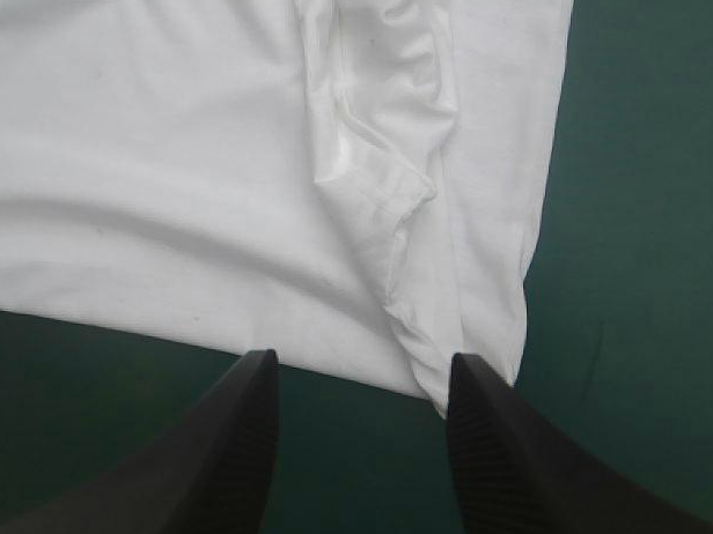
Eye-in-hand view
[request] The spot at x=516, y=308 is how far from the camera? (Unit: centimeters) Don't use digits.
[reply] twenty-seven centimetres
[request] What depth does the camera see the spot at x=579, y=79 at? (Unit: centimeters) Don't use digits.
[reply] twenty-seven centimetres
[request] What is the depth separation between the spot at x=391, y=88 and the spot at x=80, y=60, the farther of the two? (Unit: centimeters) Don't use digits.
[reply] four centimetres
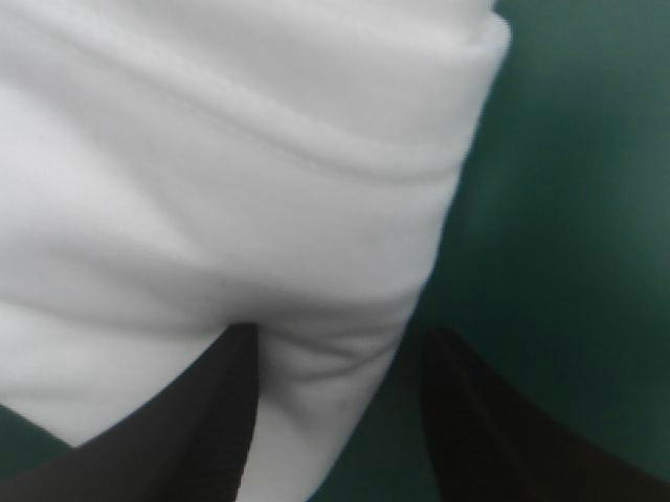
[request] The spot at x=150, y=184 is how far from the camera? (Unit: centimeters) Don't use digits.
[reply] twelve centimetres
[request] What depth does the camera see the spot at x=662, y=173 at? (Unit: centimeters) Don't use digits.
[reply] ten centimetres
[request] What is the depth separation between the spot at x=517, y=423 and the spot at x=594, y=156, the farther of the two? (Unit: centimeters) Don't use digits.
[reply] three centimetres
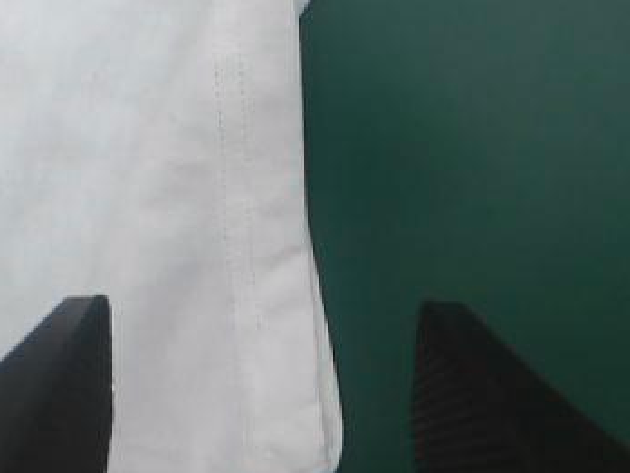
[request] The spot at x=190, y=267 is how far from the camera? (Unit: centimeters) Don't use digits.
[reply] twenty-four centimetres
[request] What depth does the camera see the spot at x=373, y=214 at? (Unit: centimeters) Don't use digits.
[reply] twenty-four centimetres
